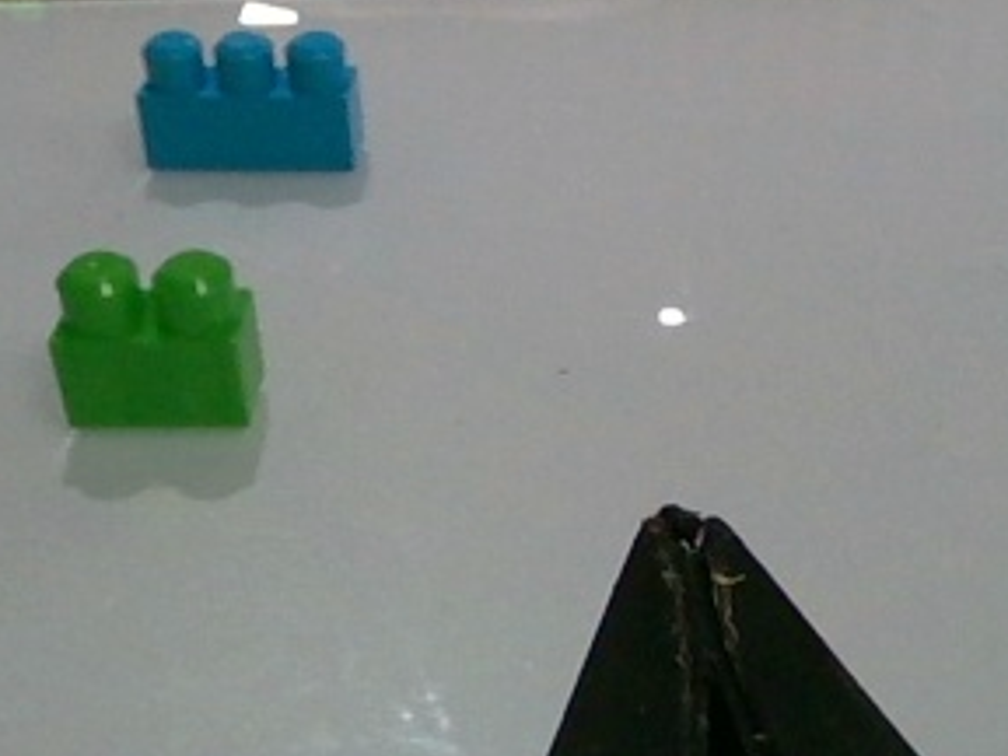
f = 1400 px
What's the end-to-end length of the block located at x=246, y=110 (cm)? 9.9 cm.
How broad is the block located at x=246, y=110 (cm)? 6.2 cm.
